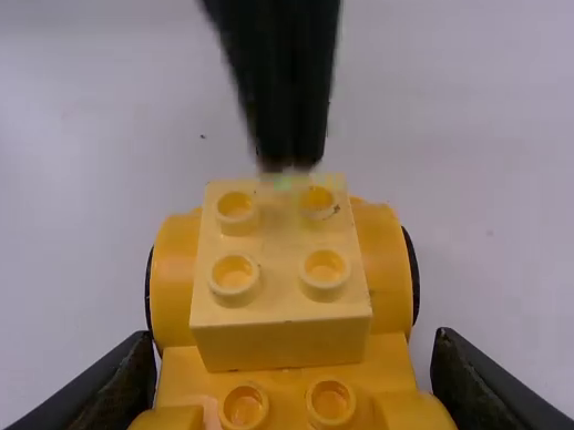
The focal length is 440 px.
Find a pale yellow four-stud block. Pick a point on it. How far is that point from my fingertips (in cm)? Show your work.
Where the fingertips would meet: pixel (295, 355), depth ≈ 9.5 cm
Pale yellow four-stud block: pixel (282, 344), depth ≈ 7.8 cm
Forward = object depth − fingertip depth = 7.8 − 9.5 = -1.7 cm
Right of the fingertips ≈ -0.3 cm
Down from the fingertips ≈ -0.8 cm
Straight-line distance = √(forward² + right² + down²) = √((-1.7)² + (-0.3)² + (-0.8)²) = 1.9 cm
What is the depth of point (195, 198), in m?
0.15
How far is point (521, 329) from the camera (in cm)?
11.4
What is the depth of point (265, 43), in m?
0.06
